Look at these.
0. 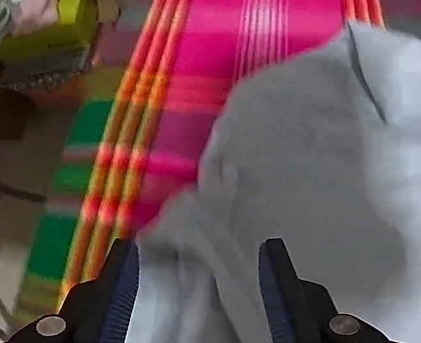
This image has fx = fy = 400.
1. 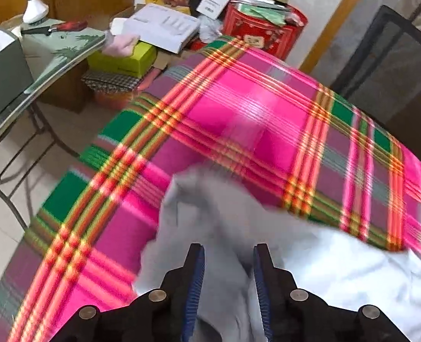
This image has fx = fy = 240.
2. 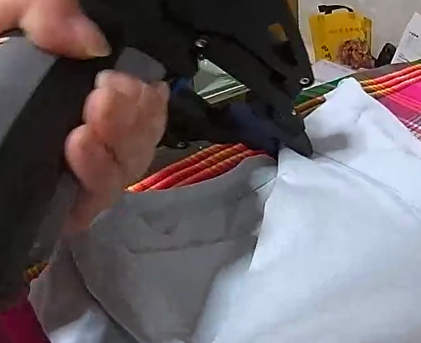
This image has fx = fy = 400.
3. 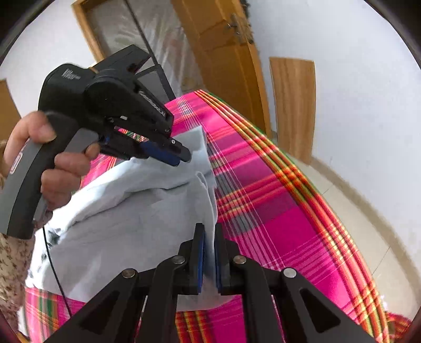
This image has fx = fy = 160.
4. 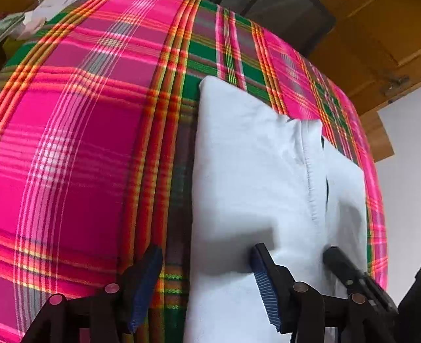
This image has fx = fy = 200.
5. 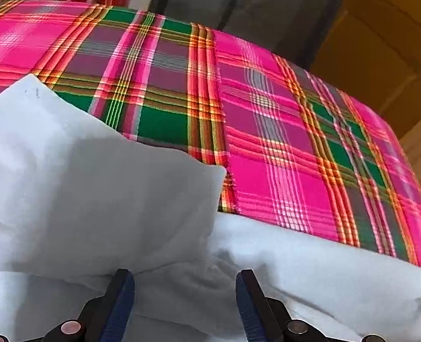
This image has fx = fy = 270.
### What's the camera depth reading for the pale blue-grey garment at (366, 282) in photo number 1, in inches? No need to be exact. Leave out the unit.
6

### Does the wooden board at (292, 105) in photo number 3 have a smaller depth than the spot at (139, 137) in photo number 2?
No.

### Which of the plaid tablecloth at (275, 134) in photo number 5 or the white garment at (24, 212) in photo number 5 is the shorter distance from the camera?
white garment

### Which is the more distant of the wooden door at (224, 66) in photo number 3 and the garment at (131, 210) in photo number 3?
wooden door

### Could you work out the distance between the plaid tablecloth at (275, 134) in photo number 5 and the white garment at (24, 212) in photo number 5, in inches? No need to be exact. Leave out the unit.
8

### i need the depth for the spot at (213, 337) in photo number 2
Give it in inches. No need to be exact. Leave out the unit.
5

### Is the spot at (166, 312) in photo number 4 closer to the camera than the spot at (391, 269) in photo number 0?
Yes.

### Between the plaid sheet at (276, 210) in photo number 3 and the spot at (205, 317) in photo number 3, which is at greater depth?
plaid sheet at (276, 210) in photo number 3

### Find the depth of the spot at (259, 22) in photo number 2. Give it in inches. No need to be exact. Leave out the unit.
6

